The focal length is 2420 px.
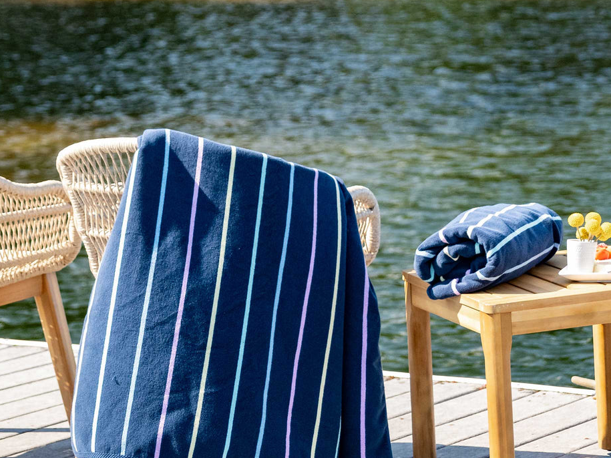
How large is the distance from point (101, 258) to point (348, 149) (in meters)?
9.19

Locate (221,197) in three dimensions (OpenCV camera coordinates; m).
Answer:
(-0.17, -0.06, 4.89)

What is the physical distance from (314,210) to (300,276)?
0.46 ft

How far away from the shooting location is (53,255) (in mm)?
5852

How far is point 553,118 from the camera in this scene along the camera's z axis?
52.6 feet

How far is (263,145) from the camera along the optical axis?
14.9 metres

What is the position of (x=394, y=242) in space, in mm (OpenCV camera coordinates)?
(412, 60, 11170)

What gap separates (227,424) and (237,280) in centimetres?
29

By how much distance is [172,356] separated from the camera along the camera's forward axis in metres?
4.86

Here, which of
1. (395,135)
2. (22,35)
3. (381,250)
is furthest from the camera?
(22,35)

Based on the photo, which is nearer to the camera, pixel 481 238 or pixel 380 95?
pixel 481 238

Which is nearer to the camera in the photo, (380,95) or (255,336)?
(255,336)

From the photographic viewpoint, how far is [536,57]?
66.4 feet

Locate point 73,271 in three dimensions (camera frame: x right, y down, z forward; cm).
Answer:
(-107, 20, 1112)

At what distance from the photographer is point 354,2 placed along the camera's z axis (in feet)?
87.3

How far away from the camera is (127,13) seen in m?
26.6

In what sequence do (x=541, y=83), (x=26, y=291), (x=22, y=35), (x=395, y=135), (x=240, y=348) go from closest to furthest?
(x=240, y=348) < (x=26, y=291) < (x=395, y=135) < (x=541, y=83) < (x=22, y=35)

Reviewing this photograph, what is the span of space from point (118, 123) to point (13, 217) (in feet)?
36.0

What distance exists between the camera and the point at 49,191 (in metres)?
5.76

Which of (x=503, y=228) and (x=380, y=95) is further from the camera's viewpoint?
(x=380, y=95)

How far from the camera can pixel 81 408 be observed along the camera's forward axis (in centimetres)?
497

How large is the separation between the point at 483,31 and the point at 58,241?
16878 mm

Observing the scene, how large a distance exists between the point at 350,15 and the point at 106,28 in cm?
252
